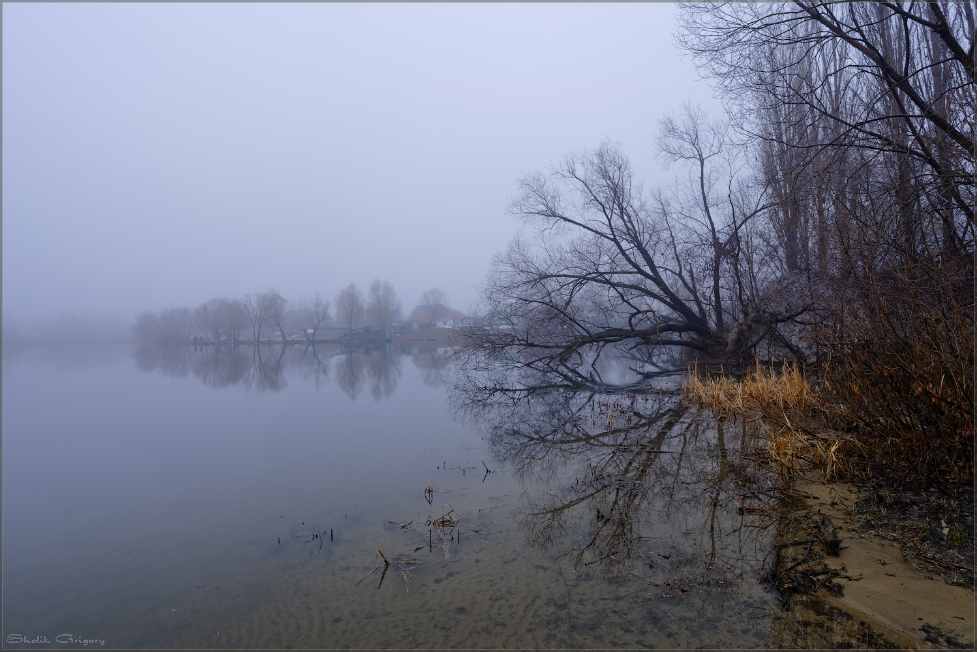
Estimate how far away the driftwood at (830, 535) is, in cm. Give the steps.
Edge pixels: (825, 515), (835, 555)
Physical span ≈ 30.1 cm
Span in the image = sqrt((835 - 825)^2 + (555 - 515)^2) = 41 px
Focal length ≈ 480 px
Depth = focal length * physical span / span in the image = 480 * 30.1 / 41 = 352.4 cm
